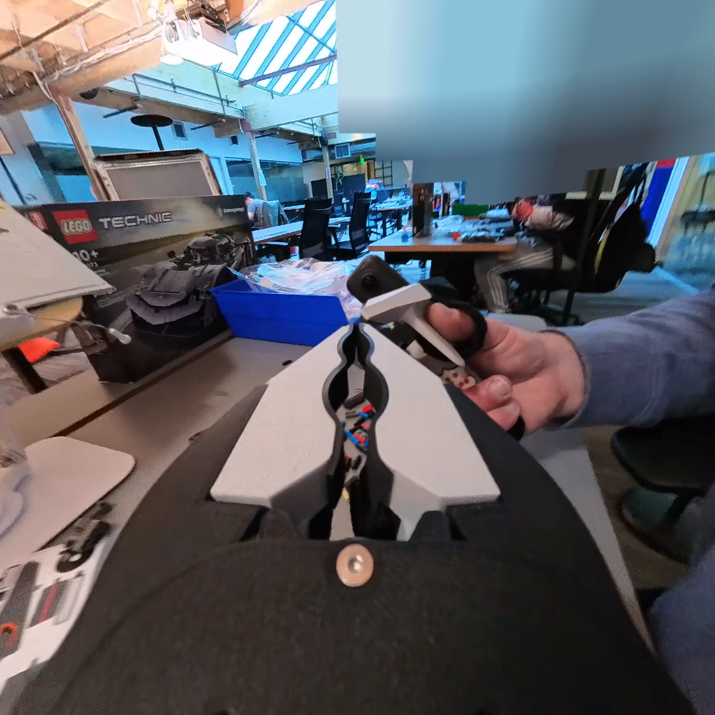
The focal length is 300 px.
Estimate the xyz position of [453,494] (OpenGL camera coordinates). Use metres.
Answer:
(0.020, -0.029, -0.064)

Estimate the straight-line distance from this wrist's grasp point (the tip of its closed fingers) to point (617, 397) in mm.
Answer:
232

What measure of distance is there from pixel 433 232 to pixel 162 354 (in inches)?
69.60

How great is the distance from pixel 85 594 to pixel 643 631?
1.193 ft

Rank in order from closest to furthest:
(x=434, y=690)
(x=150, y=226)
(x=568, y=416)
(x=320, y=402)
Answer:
(x=434, y=690), (x=320, y=402), (x=568, y=416), (x=150, y=226)

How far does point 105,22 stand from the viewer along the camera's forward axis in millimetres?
3791

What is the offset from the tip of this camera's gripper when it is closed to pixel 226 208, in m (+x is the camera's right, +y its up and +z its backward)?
(-0.272, 0.296, -0.474)

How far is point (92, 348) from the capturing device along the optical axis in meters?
0.463

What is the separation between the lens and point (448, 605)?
45 millimetres

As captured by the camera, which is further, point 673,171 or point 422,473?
point 673,171

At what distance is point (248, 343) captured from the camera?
23.28 inches

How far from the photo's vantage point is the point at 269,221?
4.872 metres

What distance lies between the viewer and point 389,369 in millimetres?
101

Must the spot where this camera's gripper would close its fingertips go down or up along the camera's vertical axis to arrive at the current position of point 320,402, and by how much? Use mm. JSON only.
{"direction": "down", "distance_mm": 29}

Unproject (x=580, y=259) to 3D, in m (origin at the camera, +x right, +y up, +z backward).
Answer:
(1.052, 0.462, -1.418)

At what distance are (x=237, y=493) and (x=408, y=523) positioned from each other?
0.132ft

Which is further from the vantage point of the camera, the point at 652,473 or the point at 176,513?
the point at 652,473

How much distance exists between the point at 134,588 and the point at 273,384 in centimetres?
5.5

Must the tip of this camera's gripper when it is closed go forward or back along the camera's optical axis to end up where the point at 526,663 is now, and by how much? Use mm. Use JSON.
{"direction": "back", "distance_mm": 112}

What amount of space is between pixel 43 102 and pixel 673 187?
895.4cm

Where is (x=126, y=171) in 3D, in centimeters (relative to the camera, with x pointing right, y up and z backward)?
(-54.6, 44.1, -71.0)

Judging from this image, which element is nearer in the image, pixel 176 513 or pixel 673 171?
pixel 176 513

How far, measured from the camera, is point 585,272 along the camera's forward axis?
5.454 feet

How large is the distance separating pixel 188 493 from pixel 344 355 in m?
0.066

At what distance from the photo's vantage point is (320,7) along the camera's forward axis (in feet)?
15.590

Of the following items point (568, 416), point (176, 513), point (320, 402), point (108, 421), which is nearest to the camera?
point (176, 513)

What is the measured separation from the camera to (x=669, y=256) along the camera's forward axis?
10.302 ft
